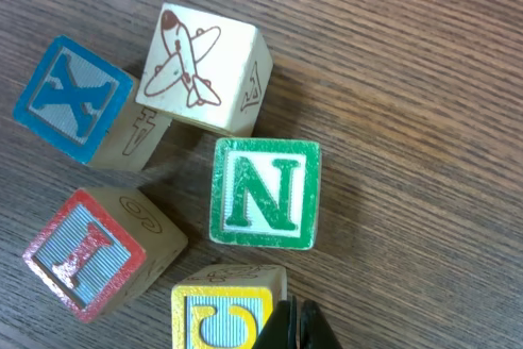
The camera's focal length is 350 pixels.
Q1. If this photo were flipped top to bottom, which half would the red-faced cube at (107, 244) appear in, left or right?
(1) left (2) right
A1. 1

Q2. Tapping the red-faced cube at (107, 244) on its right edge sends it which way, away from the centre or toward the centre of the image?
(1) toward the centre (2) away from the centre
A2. 2

